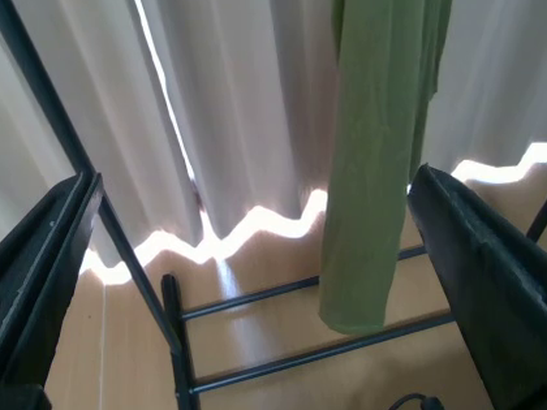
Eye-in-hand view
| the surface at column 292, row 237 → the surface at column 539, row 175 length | 23.7 inches |
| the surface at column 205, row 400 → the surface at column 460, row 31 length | 31.5 inches |
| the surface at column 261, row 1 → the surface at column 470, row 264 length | 23.7 inches |
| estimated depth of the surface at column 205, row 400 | 31.4 inches |
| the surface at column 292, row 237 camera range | 40.3 inches |
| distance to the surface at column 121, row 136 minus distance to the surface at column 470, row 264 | 24.4 inches |
